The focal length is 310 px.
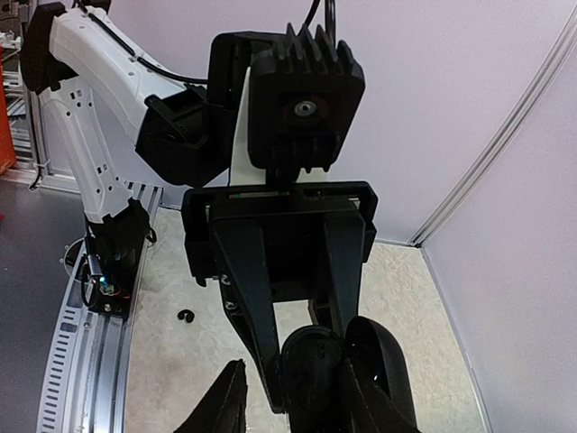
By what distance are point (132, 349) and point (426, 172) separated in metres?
0.72

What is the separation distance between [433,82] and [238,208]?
565 millimetres

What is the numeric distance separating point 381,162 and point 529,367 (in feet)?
1.89

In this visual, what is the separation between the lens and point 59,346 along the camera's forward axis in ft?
1.13

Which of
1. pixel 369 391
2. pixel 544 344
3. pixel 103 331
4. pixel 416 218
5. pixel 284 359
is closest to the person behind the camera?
pixel 369 391

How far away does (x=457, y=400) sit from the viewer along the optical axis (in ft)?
1.68

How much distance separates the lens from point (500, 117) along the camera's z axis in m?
0.60

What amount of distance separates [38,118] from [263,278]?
63.4 cm

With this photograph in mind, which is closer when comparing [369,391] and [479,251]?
[369,391]

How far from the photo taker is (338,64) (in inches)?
3.29

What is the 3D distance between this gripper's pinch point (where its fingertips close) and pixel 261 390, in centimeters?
40.5

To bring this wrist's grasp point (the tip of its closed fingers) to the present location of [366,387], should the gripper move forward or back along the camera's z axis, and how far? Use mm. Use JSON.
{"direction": "back", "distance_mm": 21}

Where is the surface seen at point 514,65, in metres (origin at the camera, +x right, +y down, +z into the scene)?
(0.496, -0.331, 0.497)

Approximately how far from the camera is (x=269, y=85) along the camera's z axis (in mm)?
84

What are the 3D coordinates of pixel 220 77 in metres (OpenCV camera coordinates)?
(-0.048, -0.095, 0.193)

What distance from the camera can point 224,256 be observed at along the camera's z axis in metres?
0.12

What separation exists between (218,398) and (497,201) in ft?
2.56

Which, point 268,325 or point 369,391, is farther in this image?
point 268,325

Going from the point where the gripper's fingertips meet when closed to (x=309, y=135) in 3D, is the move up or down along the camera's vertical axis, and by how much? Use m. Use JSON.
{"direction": "up", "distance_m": 0.081}

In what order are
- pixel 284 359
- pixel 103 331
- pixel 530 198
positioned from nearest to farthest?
pixel 284 359 → pixel 103 331 → pixel 530 198

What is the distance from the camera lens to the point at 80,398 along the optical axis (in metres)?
0.31

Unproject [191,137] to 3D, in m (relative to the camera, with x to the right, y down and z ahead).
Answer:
(-0.075, -0.059, 0.222)

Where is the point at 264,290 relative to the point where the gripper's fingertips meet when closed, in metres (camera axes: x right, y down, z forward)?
(-0.011, -0.024, 0.022)

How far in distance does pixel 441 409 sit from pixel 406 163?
0.55 m

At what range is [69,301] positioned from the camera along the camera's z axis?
40.1cm

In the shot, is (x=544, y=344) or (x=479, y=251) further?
(x=479, y=251)

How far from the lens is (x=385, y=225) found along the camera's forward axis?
2.712 feet
